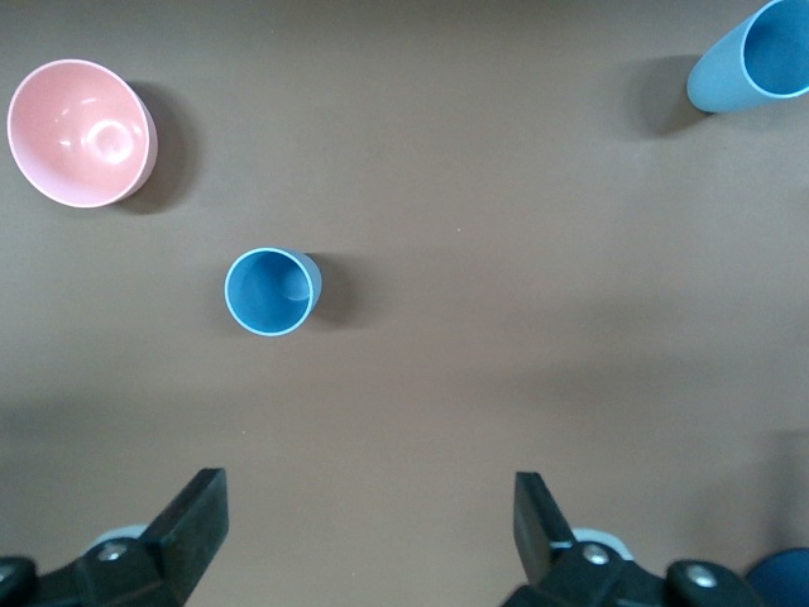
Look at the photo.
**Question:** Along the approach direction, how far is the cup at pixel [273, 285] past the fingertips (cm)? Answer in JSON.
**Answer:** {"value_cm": 37}

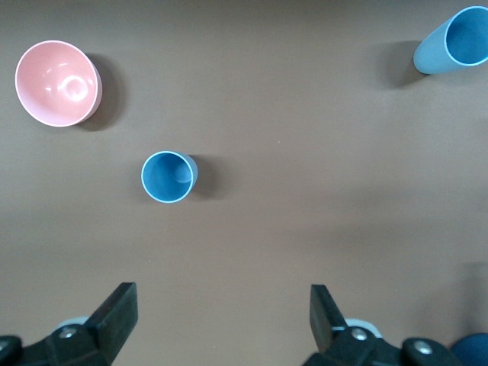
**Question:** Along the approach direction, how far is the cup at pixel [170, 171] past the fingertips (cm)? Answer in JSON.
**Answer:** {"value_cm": 38}

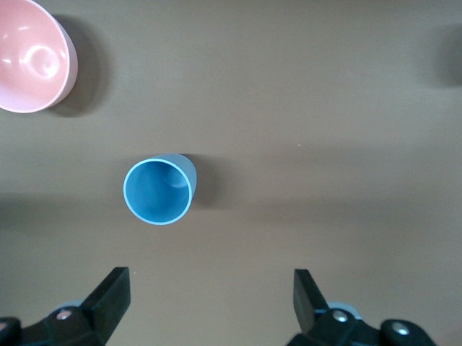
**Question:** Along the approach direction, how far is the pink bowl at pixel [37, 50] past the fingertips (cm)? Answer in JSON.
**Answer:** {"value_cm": 24}

